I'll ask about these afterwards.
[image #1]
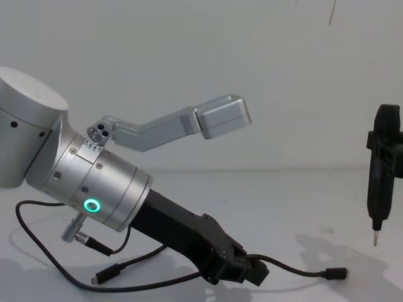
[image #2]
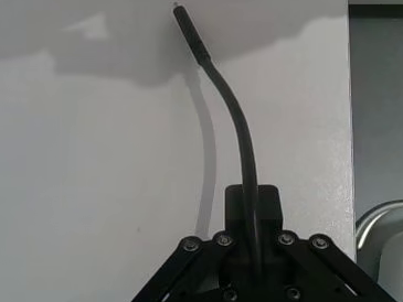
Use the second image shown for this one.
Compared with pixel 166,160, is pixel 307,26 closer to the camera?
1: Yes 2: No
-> 2
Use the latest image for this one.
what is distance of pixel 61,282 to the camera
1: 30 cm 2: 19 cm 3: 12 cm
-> 2
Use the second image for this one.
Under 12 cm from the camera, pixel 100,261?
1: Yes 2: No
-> 2
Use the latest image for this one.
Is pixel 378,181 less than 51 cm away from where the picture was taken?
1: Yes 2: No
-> 2
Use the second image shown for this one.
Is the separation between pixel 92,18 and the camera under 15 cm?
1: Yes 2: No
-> 2
